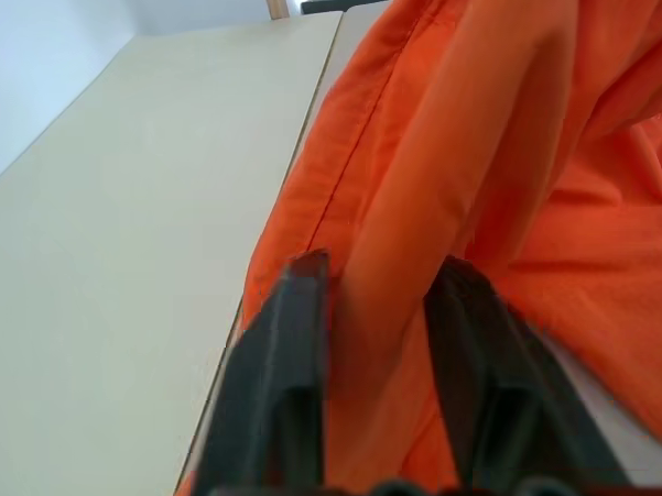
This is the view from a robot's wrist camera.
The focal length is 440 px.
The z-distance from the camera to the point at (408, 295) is 8.2 cm.
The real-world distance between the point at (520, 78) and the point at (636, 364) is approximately 19.7 cm.
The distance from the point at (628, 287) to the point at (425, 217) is 21.5 cm.
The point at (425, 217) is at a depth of 7.9 cm.
